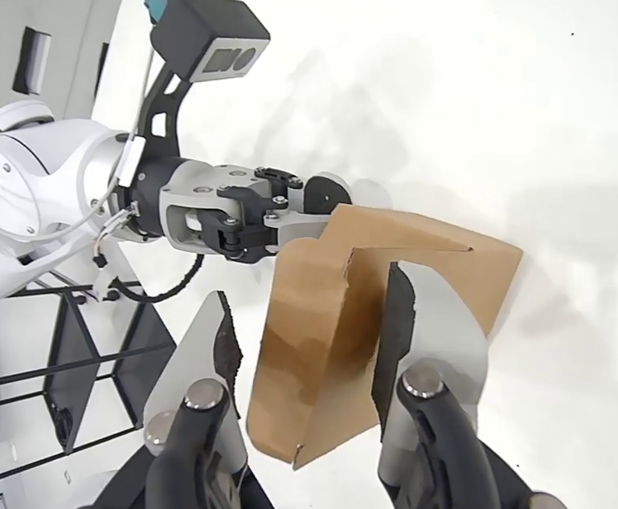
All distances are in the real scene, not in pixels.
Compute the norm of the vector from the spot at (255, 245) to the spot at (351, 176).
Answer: It's about 111 millimeters.
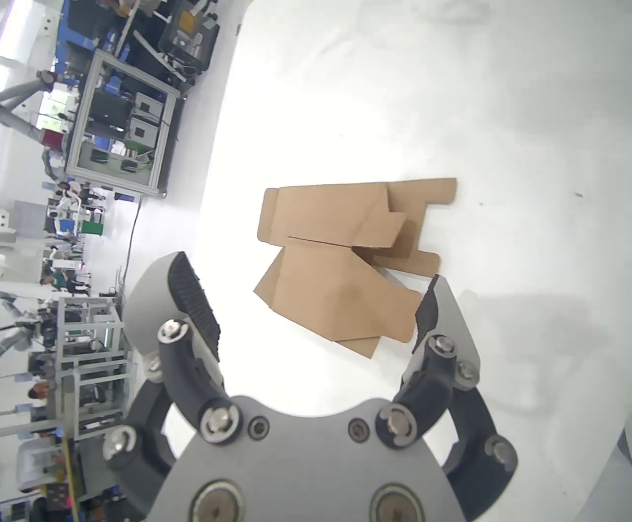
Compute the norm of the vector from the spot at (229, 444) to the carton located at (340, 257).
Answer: It's about 158 millimeters.
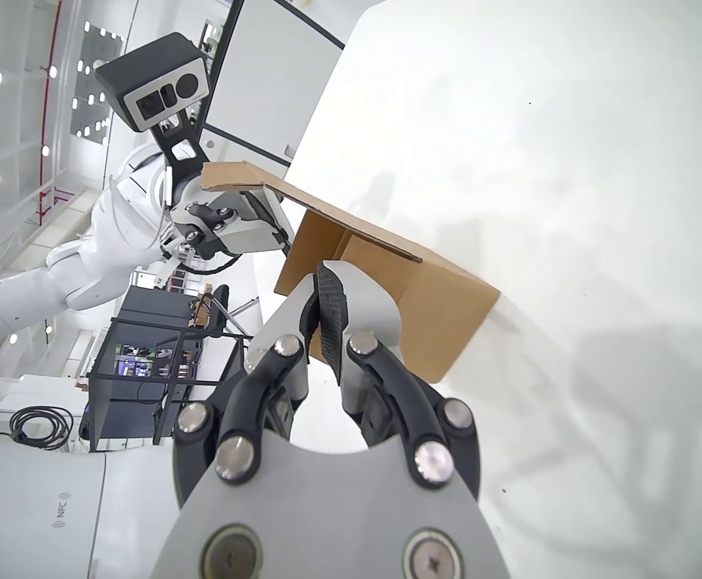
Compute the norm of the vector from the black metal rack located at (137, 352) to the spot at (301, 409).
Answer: It's about 5032 millimeters.
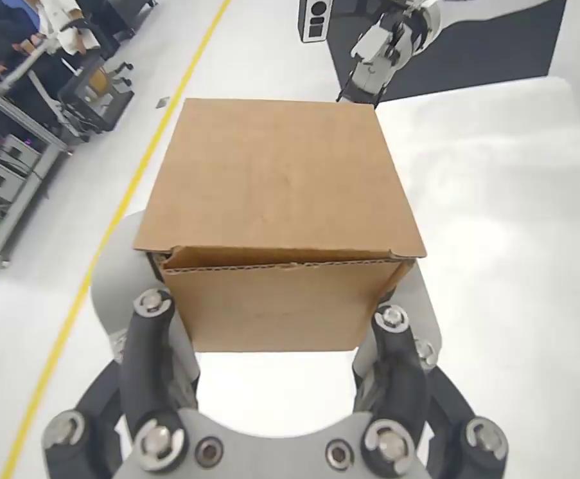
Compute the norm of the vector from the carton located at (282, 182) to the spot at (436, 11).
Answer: It's about 394 millimeters.
